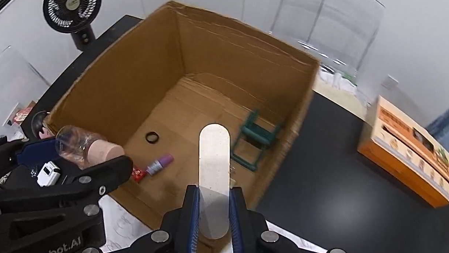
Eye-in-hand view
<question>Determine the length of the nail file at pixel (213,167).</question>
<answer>7 centimetres</answer>
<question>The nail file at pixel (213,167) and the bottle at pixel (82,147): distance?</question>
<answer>9 centimetres</answer>
